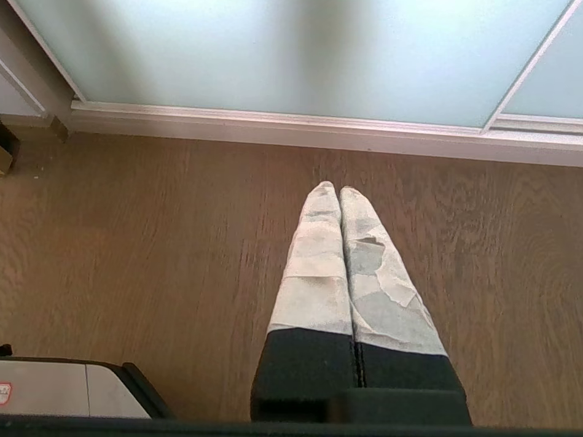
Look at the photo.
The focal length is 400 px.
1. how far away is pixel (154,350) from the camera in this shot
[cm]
69.1
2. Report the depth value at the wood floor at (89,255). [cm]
75.6
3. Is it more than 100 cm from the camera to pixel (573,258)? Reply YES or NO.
NO
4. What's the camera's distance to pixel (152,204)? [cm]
79.9
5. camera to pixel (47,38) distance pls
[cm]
65.8
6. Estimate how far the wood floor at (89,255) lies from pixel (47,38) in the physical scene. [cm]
38.3
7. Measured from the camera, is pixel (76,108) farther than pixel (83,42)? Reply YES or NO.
YES
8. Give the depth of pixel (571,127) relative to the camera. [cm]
74.8
